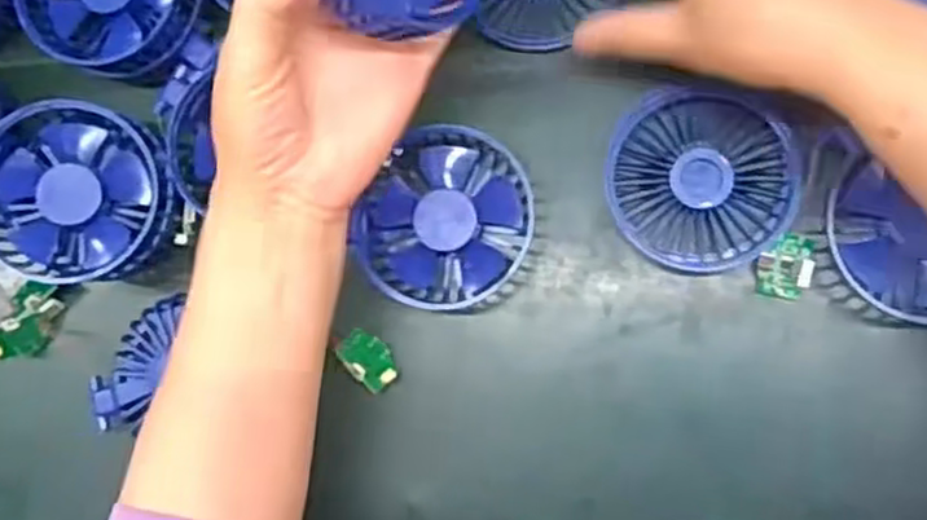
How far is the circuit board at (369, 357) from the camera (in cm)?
46.5
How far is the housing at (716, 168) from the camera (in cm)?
44.6
